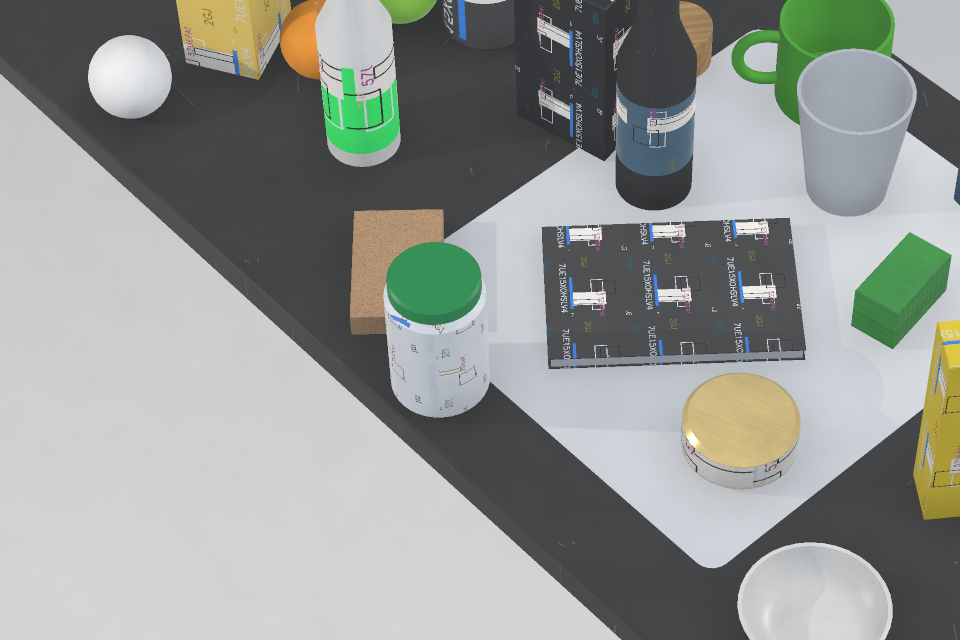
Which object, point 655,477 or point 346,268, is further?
point 346,268

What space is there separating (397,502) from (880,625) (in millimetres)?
1095

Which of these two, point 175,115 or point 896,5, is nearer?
point 175,115

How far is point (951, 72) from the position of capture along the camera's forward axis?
3269mm

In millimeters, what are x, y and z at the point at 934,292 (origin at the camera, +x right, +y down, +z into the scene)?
(341, -21, 2047)

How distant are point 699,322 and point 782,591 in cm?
24.1

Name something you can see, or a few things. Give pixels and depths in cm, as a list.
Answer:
- can (740, 430): 194.8 cm
- jar (437, 329): 192.4 cm

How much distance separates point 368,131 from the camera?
2137 millimetres

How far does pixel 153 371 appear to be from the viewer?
3.018 meters

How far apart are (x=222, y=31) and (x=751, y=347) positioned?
0.512 metres

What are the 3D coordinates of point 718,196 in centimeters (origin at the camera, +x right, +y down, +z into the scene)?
(18.6, -9.7, 213.6)

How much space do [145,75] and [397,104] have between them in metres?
0.202

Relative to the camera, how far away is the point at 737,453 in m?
1.935

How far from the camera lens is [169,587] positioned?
9.305ft

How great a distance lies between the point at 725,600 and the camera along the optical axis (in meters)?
1.899

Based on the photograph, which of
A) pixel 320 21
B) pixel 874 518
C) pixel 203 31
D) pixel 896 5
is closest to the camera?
pixel 874 518

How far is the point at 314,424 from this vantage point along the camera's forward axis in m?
2.965

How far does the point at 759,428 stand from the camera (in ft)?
6.393
